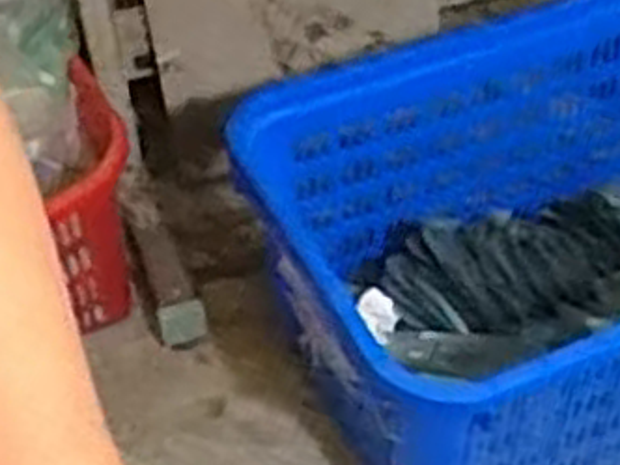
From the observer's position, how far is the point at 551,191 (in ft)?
5.179

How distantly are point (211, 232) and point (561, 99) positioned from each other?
1.476 feet

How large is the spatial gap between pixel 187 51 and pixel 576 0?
1.678ft

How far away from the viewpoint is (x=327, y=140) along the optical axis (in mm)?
1437

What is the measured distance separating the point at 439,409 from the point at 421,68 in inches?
17.89

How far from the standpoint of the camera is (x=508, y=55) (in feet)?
4.608

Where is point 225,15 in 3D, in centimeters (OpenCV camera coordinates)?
(-10.6, -27.0, 160.7)

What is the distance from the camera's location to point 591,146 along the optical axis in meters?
1.564

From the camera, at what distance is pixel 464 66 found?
1.412 meters

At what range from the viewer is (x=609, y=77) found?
1.504m

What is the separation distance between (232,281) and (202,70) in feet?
0.898

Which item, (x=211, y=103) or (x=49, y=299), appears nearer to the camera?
(x=49, y=299)

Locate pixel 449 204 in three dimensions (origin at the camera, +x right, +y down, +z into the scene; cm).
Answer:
(16.6, -3.3, 153.5)

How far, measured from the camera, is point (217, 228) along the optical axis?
1600 millimetres

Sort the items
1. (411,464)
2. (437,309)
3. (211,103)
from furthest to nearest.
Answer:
1. (211,103)
2. (437,309)
3. (411,464)

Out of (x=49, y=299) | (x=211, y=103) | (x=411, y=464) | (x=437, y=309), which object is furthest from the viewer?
(x=211, y=103)

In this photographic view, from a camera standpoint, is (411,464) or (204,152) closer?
(411,464)

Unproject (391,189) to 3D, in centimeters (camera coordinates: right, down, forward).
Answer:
(9.4, -5.0, 149.5)

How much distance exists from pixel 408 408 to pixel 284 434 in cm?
33.3

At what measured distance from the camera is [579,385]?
1167 millimetres

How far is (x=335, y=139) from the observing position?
1.437m

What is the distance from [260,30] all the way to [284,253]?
0.489 meters
